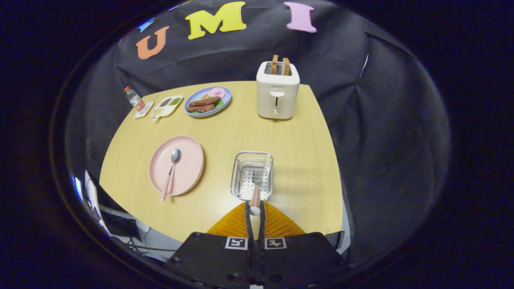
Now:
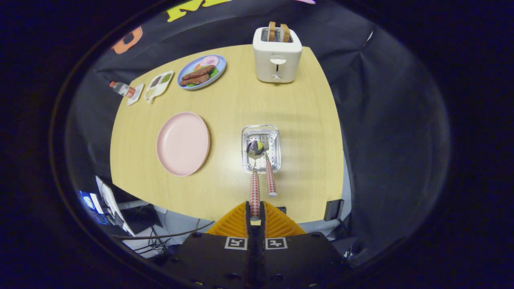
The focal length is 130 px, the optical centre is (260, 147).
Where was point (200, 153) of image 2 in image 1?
[191, 176]
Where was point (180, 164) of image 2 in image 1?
[169, 183]
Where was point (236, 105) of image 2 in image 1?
[235, 137]
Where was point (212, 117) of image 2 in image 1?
[210, 145]
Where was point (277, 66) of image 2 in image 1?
[276, 99]
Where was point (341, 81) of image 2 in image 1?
[339, 121]
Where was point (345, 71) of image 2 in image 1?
[342, 110]
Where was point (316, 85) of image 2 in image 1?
[313, 122]
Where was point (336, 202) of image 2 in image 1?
[336, 234]
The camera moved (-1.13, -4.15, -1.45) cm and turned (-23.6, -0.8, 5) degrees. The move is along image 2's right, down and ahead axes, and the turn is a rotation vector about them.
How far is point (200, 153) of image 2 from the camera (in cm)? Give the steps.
Match in image 1: (191, 176)
Lens distortion: too large to triangulate
Depth by eye ≈ 35.1 cm
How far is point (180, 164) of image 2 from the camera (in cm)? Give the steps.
Match in image 1: (169, 183)
Lens distortion: too large to triangulate
Depth by eye ≈ 34.8 cm
